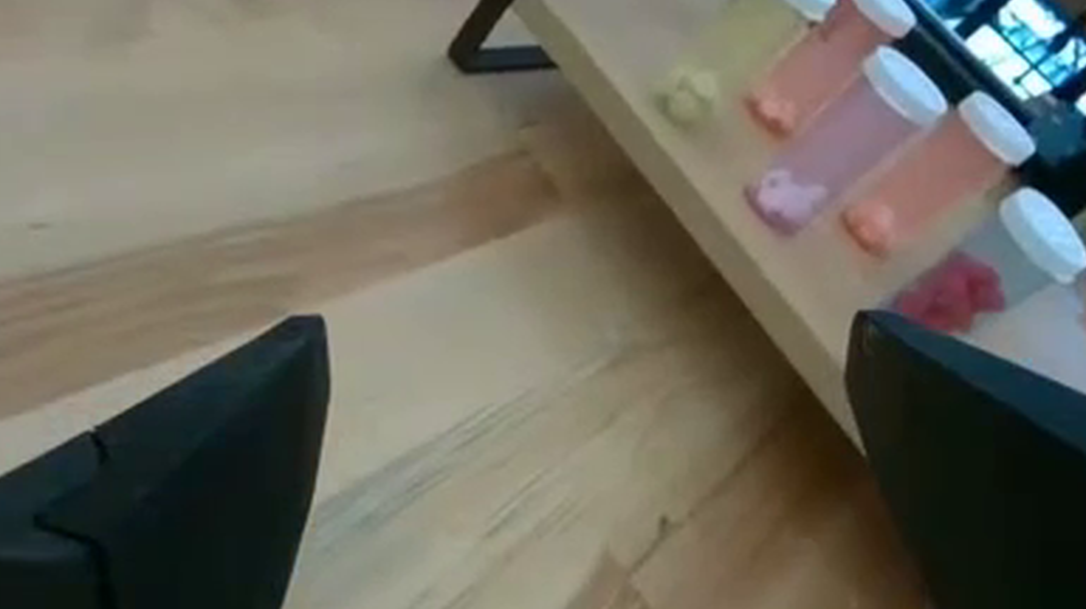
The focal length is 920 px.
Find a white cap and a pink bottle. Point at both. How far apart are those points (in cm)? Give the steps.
White cap: at (1033, 218), depth ~ 24.8 cm
Pink bottle: at (887, 105), depth ~ 26.3 cm
Difference across the image ~ 4.7 cm
Depth difference = 26.3 - 24.8 = 1.5 cm
Distance = sqrt(difference across the image**2 + depth difference**2) = sqrt(4.7**2 + 1.5**2) = 4.9 cm
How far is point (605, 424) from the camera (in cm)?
25.9
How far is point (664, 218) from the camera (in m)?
0.34
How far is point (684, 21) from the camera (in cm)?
36.0
